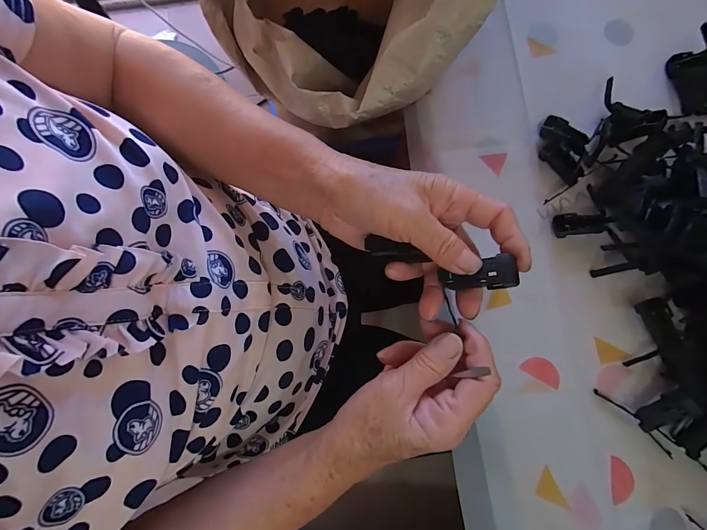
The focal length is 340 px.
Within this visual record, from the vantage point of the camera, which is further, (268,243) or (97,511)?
(268,243)

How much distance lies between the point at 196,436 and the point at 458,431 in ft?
0.617

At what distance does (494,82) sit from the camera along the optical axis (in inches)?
13.78

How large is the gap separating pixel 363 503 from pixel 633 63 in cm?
94.2

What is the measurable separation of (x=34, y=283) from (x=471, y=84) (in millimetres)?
384

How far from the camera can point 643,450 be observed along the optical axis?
304mm

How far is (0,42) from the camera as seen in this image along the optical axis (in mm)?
177

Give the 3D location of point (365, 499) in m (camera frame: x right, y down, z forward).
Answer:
(0.027, 0.561, 0.808)

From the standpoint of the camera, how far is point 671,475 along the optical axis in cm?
30.0

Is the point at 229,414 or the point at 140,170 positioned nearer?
the point at 140,170

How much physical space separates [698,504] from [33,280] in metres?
0.510

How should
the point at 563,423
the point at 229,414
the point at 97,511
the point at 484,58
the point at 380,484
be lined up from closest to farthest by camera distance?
the point at 97,511, the point at 229,414, the point at 563,423, the point at 484,58, the point at 380,484

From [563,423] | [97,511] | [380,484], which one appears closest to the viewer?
[97,511]

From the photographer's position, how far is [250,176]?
259 millimetres

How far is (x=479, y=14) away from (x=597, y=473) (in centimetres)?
41.5

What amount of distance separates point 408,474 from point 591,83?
2.730ft

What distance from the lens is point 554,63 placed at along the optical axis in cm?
35.7

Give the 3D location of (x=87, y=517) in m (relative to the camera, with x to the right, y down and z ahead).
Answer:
(-0.151, 0.143, 0.192)

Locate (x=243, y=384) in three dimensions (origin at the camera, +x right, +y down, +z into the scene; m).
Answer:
(-0.089, 0.097, 0.273)

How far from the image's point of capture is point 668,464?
302mm

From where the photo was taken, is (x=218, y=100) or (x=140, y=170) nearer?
(x=140, y=170)

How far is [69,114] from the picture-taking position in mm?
193

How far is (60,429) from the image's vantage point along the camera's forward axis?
165 millimetres
